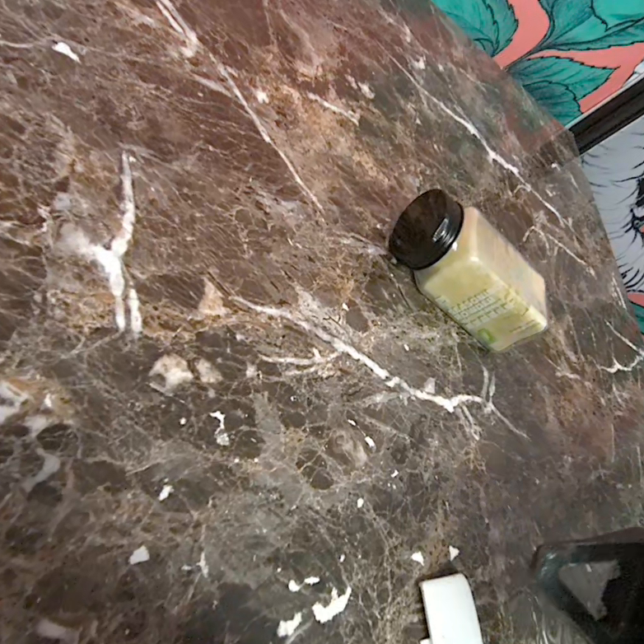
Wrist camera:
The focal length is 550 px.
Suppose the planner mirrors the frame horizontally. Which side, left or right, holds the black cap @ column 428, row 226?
Left
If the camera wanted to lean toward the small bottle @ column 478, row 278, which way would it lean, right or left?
Right
